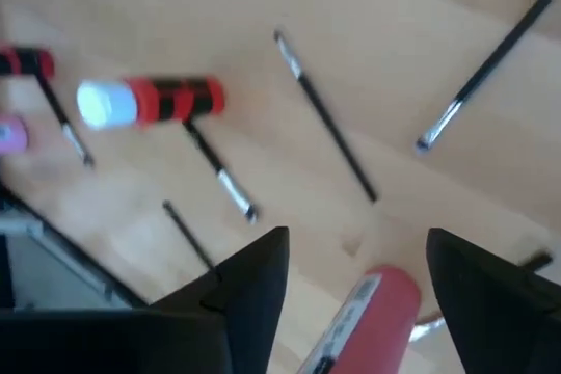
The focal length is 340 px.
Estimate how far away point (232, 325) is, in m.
0.060
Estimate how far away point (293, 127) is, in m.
0.260
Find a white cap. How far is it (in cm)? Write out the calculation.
Position in the image: (106, 98)
Edges: (107, 81), (107, 128)
Apparent size = 128 - 81 = 47 px
True size: about 2.9 cm
Distance = focal length * true size / apparent size = 340 * 2.9 / 47 = 21.0 cm
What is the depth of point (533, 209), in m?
0.203
